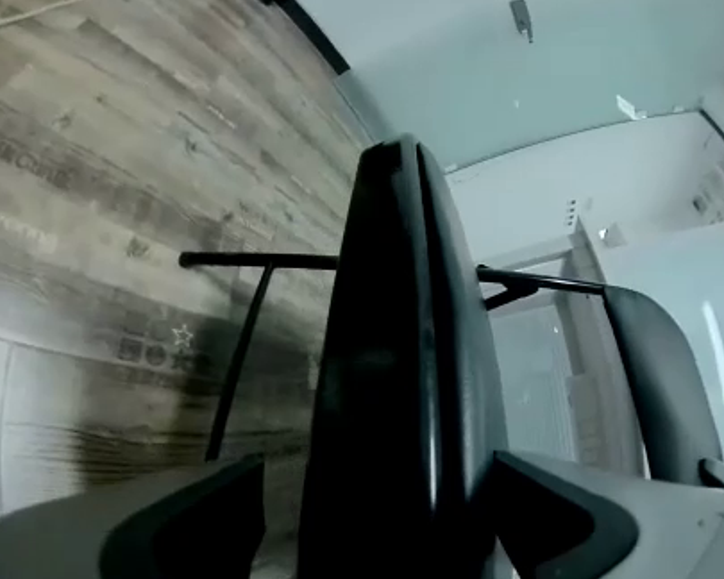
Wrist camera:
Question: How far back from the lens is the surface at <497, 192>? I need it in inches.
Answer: About 77.4 inches

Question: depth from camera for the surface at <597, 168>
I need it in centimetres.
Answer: About 140.1 centimetres

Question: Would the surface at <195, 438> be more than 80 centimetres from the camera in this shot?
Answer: Nope

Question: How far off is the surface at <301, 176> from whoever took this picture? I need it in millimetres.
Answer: About 812 millimetres

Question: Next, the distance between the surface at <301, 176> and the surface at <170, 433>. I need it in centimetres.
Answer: About 75.1 centimetres

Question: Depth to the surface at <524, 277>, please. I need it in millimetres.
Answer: About 379 millimetres

